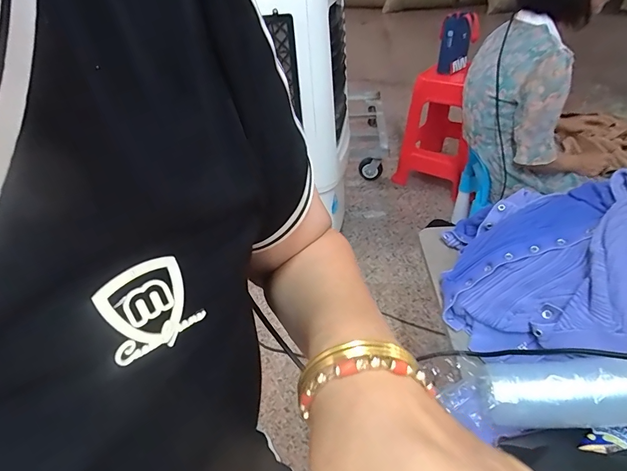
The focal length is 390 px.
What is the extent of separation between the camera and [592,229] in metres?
0.51

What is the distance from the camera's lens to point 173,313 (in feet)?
0.53

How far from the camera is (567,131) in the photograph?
4.082 ft

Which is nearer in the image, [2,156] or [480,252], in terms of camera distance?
[2,156]

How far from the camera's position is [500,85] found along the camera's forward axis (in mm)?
1023

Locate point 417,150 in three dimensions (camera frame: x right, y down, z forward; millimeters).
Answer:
(473, -388, 1763)

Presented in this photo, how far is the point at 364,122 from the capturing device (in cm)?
226.0

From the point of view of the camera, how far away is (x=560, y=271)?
50.6cm

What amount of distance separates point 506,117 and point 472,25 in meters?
0.67

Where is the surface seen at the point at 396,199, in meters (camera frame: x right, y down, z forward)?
(0.362, -0.159, 1.691)

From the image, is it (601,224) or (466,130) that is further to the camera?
(466,130)

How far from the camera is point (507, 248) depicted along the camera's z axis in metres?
0.54

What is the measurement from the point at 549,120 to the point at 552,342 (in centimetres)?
75.9

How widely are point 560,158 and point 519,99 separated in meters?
0.29

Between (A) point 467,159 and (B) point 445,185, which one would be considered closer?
(A) point 467,159

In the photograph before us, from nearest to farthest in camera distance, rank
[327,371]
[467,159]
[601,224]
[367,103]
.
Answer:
1. [327,371]
2. [601,224]
3. [467,159]
4. [367,103]

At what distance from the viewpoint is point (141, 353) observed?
154 mm

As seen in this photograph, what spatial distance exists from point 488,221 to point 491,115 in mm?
577

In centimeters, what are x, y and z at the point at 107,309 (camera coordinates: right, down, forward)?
(-7.7, 2.8, 14.4)

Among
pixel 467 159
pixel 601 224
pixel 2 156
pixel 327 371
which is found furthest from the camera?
pixel 467 159

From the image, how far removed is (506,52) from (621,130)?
2.358 feet

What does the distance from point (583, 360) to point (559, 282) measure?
114 mm

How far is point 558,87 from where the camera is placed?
941 millimetres
